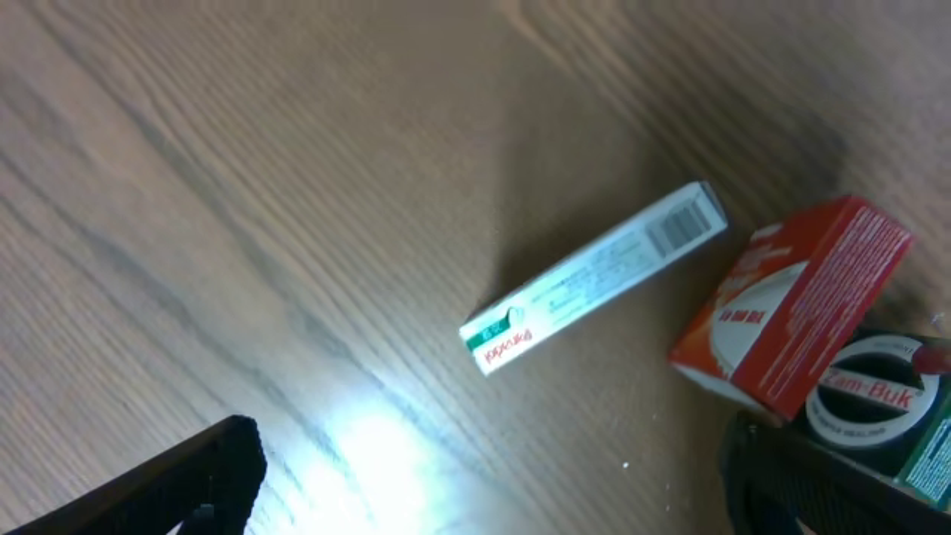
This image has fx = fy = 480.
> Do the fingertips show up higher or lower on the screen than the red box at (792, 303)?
In the picture, the fingertips appear lower than the red box at (792, 303).
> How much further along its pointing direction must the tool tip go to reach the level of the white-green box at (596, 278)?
Still 11.0 centimetres.
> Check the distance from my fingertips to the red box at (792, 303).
Close to 14.5 centimetres.
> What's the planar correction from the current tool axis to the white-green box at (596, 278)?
Move the gripper 4.9 centimetres right and 2.1 centimetres down.
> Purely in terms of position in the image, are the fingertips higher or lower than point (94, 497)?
The fingertips are higher in the image.
